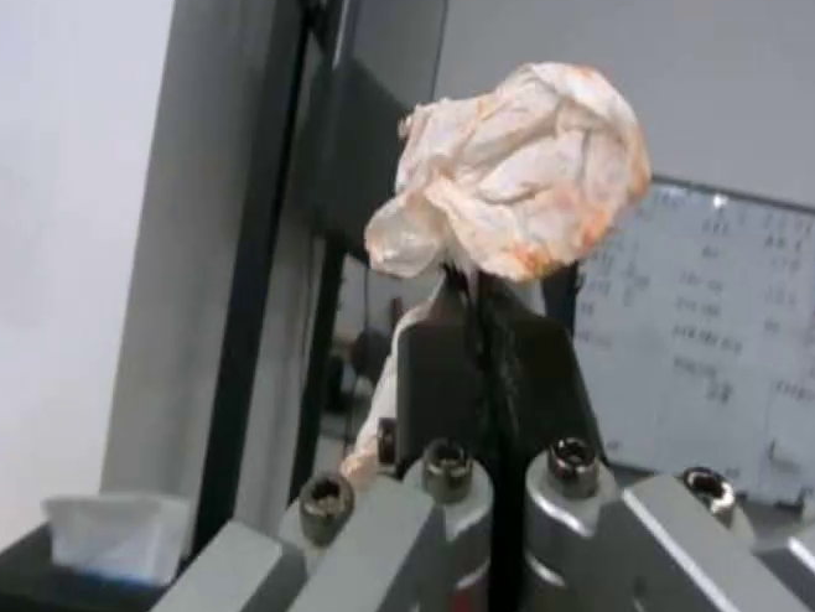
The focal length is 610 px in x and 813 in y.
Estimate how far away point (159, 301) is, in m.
0.76
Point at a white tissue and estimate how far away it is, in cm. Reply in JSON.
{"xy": [113, 535], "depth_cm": 58.9}
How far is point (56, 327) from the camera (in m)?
0.71
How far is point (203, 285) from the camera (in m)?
0.85
